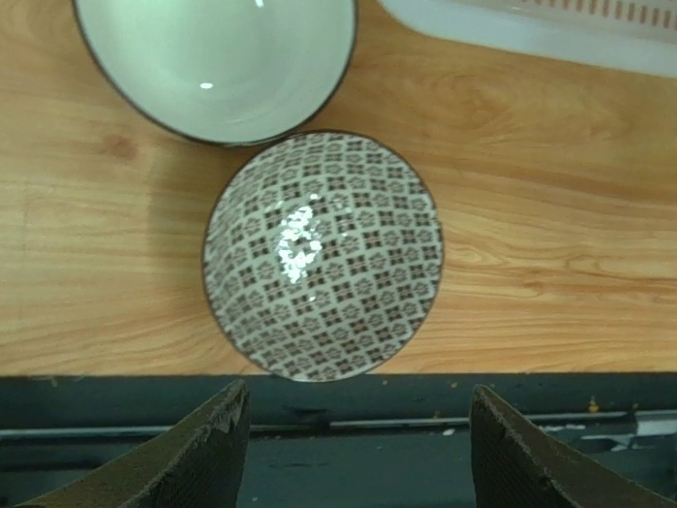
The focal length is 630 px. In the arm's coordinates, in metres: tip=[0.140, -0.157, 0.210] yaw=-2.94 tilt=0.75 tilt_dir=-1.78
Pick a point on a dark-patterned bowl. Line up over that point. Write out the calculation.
Dark-patterned bowl: at (324, 255)
Where the gripper would land: (247, 304)
Gap right in the image ≈ 0.038 m
Gap up in the image ≈ 0.021 m
Image right, in the arm's axes = (cos(yaw), sin(yaw)) = (cos(-2.94), sin(-2.94)) = (-0.980, -0.200)
Image up, in the arm's axes = (-sin(yaw), cos(yaw)) = (0.200, -0.980)
Move = gap right × image right + gap up × image up = 0.038 × (-0.980, -0.200) + 0.021 × (0.200, -0.980) = (-0.033, -0.028) m
New position = tip + move = (0.140, -0.157) + (-0.033, -0.028) = (0.107, -0.185) m
Length of the move = √((-0.033)² + (-0.028)²) = 0.043 m
Lined up before moving (within 0.02 m)? 0.043 ≥ 0.02, so no
